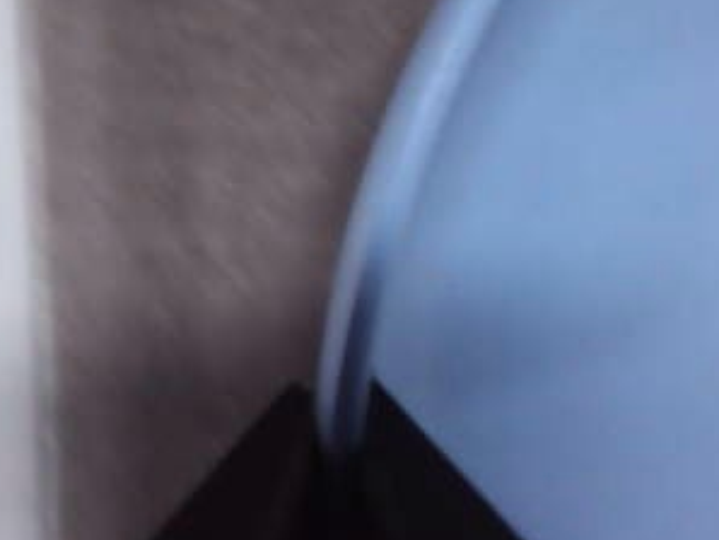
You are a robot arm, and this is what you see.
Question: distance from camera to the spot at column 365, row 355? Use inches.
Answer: 4.7 inches

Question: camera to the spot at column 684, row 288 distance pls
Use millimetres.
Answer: 181 millimetres

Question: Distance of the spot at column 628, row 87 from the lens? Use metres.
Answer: 0.164 metres

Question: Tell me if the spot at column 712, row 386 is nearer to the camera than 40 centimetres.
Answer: Yes

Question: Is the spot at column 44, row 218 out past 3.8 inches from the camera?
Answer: Yes

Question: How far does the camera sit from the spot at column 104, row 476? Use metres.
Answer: 0.203 metres

